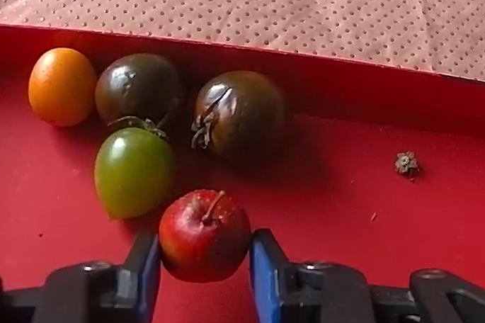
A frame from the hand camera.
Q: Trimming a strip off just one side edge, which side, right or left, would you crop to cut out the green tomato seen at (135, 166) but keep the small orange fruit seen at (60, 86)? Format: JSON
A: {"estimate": "right"}
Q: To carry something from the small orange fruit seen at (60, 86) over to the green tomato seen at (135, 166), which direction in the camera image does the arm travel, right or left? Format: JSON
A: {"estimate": "right"}
